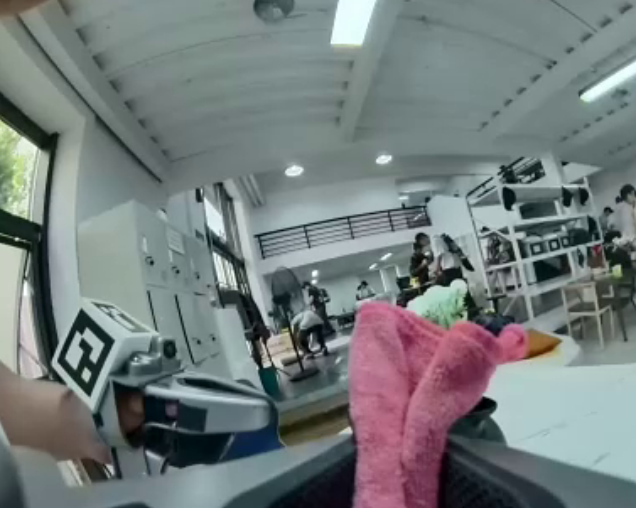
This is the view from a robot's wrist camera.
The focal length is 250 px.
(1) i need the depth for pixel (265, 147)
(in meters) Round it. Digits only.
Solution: 2.8
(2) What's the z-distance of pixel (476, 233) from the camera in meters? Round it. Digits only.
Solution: 2.7
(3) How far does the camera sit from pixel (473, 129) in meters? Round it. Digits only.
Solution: 3.0
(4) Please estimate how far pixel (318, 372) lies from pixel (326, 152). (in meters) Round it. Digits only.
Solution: 2.6
